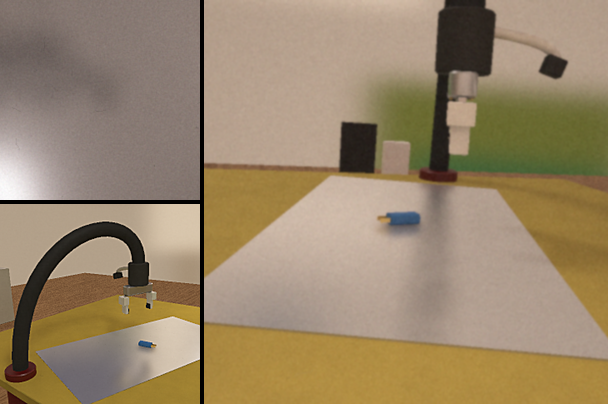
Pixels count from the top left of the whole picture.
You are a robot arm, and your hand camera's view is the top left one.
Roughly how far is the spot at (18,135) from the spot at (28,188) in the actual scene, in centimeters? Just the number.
3.7
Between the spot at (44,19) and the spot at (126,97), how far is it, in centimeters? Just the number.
6.7
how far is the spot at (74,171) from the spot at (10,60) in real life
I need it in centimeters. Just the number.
8.1
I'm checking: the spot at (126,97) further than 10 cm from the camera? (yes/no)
Yes
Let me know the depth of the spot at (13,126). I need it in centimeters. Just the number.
23.2
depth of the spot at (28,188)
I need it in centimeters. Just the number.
24.7
